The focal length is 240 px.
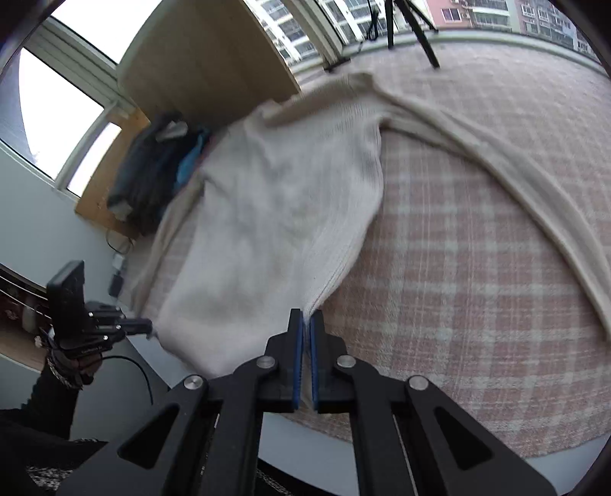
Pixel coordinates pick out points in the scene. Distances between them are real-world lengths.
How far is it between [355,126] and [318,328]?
0.814ft

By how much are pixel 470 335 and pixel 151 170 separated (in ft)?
1.962

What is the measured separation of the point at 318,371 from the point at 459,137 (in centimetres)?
24.6

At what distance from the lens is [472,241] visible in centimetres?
15.5

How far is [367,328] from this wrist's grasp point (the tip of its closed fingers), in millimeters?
70

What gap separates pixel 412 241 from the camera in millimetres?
181

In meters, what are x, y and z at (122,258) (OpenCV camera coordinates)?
(-0.527, 0.005, 0.533)

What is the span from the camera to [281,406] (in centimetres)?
6.1

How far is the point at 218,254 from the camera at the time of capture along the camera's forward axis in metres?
0.274

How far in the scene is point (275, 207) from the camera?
0.854 ft

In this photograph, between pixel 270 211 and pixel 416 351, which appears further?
pixel 270 211

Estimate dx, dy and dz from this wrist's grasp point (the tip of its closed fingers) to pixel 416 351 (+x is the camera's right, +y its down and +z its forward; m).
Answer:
(0.082, 0.033, 0.021)

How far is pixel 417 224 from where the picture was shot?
18.3 cm

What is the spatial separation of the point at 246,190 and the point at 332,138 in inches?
5.17

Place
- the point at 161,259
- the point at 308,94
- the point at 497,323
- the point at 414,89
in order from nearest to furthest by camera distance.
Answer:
the point at 497,323, the point at 414,89, the point at 308,94, the point at 161,259

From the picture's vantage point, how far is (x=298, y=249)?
0.219m

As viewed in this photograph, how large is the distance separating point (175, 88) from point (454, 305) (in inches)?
30.47

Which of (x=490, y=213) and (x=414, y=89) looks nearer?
(x=490, y=213)

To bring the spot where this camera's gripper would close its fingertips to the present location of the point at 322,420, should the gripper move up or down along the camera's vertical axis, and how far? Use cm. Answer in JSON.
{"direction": "down", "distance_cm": 10.1}

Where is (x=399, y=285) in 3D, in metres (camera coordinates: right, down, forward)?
(0.075, 0.022, 0.175)

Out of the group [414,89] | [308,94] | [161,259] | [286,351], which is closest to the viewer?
[286,351]

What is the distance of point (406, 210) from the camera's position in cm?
19.3

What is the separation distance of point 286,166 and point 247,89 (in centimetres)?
35.8

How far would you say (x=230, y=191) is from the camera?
321mm

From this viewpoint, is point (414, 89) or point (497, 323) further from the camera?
point (414, 89)

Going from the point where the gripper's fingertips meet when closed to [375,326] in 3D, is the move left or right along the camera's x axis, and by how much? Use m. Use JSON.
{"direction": "right", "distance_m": 0.055}

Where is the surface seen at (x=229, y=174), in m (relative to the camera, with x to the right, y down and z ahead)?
(-0.117, -0.130, 0.342)
